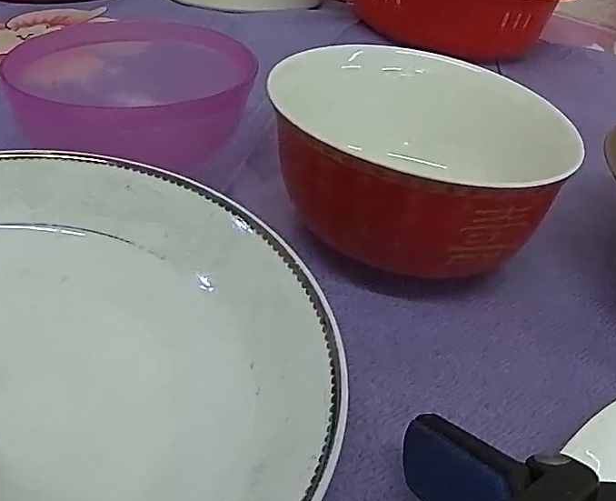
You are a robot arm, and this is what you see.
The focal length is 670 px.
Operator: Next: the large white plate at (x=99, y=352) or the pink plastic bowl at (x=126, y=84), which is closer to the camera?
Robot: large white plate
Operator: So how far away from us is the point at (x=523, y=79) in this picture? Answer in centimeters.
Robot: 42.0
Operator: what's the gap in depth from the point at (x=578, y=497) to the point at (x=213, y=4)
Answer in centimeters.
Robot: 37.5
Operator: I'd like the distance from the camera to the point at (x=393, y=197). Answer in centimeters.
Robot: 18.6
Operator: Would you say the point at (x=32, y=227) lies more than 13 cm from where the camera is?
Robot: yes
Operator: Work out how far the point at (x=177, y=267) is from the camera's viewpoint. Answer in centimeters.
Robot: 19.0
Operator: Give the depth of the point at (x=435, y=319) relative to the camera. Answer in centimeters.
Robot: 21.2
